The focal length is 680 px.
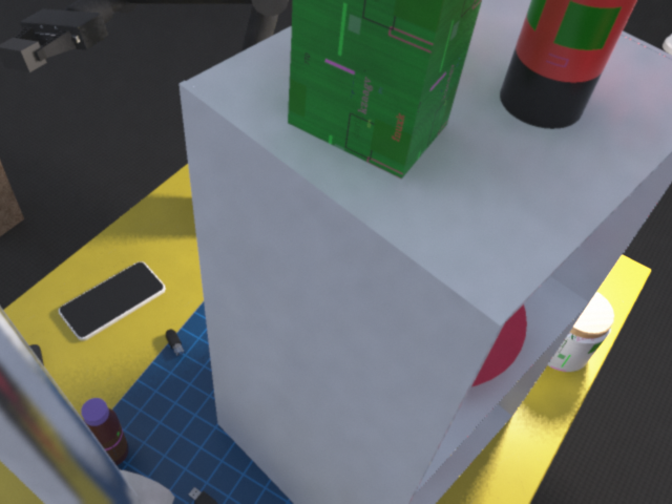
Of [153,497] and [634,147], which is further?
[153,497]

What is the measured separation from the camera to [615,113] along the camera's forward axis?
498mm

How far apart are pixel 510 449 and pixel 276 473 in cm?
33.0

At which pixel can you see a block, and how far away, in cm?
(20, 55), 106.6 cm

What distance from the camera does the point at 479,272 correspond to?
395 millimetres

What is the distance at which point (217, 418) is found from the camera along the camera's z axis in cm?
91.1

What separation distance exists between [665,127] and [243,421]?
1.871 ft

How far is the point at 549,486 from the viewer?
171.4cm

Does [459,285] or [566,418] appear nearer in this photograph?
[459,285]

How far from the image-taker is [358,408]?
1.855ft

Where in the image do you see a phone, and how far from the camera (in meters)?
[111, 300], 1.027 meters

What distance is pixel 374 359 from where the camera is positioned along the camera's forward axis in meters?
0.498

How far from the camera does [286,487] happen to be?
0.856 m

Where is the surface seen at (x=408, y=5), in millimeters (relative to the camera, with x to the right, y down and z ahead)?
(37, -127, 351)

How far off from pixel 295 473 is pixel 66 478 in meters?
0.298

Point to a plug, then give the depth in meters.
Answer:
[201,497], 0.856 meters

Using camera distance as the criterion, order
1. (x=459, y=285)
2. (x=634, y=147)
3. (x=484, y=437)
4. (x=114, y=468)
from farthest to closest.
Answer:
(x=484, y=437)
(x=114, y=468)
(x=634, y=147)
(x=459, y=285)

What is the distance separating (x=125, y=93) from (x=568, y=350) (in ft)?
6.656

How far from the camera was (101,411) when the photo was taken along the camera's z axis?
2.592ft

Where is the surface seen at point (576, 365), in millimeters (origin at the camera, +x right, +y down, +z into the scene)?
(354, 168, 1014)
